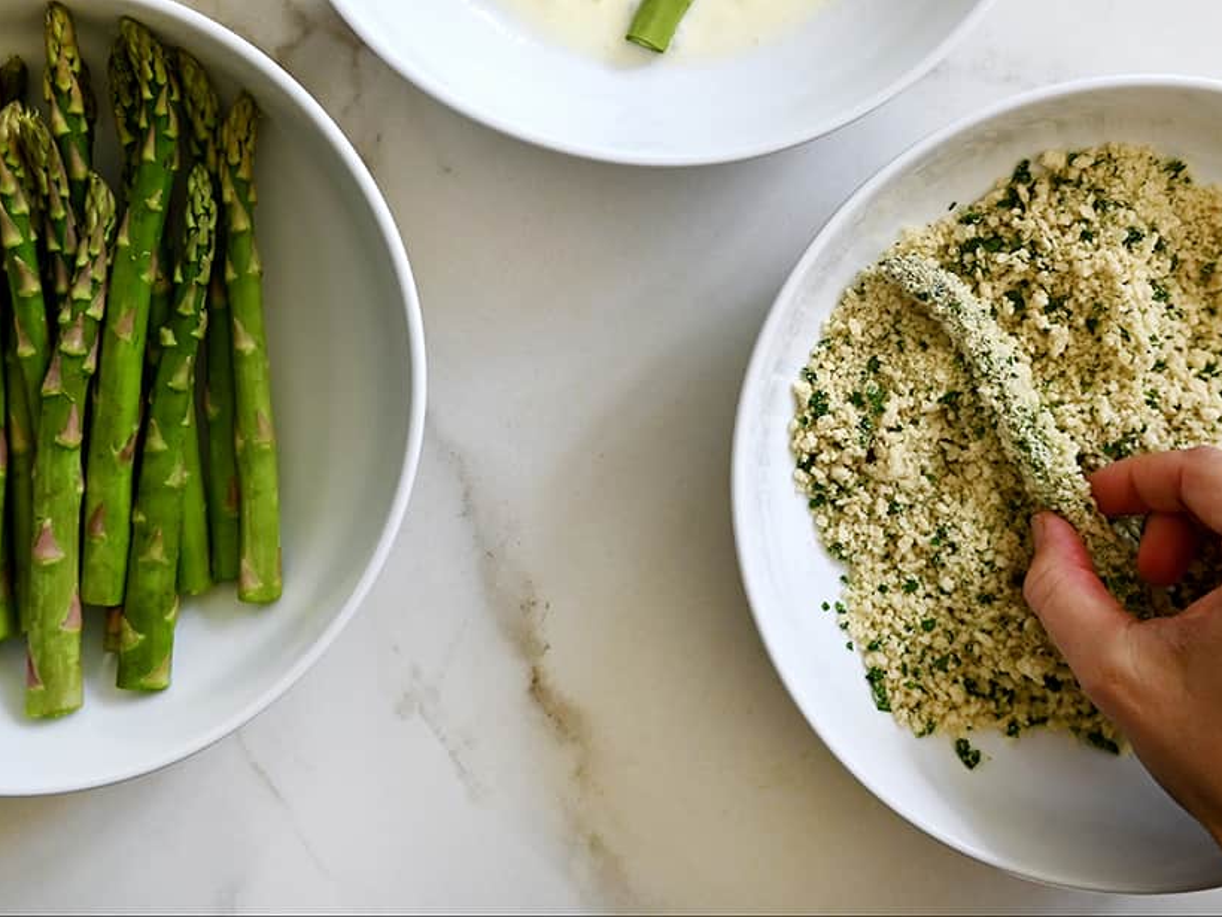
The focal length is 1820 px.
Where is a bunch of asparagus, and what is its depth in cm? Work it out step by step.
Pixel: (60, 366)
Edges: (33, 713), (64, 8)
Apparent span = √((64 - 33)² + (713 - 8)²) = 706 px
Real span ≈ 19.7 cm
Distance = focal length × real span / apparent span = 1820 × 19.7 / 706 = 50.8 cm
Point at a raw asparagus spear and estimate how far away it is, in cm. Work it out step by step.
Pixel: (128, 313)
Edges: (97, 604), (149, 33)
Apparent span = √((149 - 97)² + (604 - 33)²) = 573 px
Real span ≈ 15.9 cm
Distance = focal length × real span / apparent span = 1820 × 15.9 / 573 = 50.5 cm
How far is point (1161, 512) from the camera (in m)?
0.507
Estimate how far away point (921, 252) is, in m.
0.522
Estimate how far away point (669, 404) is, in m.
0.549
